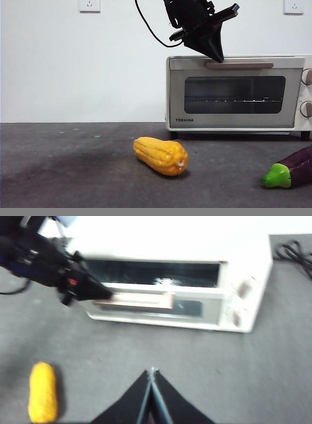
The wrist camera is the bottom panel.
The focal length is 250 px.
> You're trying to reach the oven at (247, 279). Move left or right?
right
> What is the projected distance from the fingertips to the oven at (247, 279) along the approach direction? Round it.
approximately 30 centimeters
